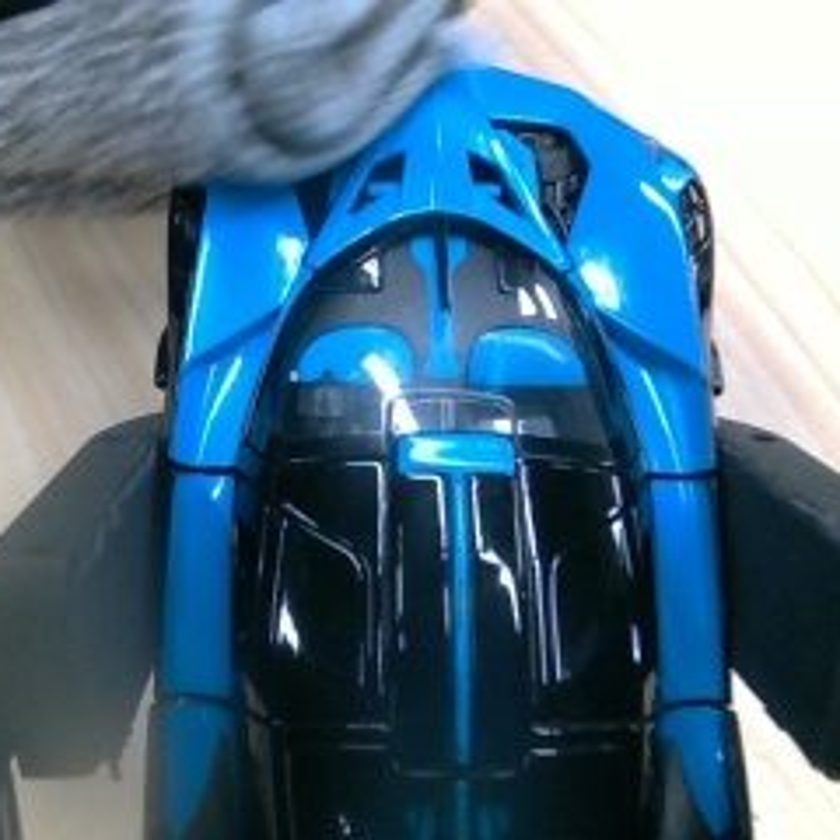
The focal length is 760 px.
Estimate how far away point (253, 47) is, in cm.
9.2
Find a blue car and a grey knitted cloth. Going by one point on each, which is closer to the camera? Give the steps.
Blue car: at (439, 673), depth: about 6.9 cm
Grey knitted cloth: at (106, 99), depth: about 9.6 cm
Depths: 6.9 < 9.6
Answer: blue car
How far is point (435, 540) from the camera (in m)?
0.072
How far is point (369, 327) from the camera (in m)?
0.080
